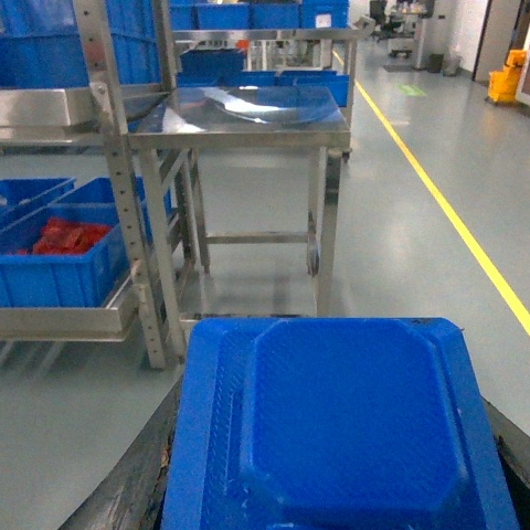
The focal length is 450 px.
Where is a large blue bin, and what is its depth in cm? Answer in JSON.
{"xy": [321, 424], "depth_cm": 6.5}
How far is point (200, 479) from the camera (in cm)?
6.2
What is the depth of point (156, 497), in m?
0.064
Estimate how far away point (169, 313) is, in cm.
141.4
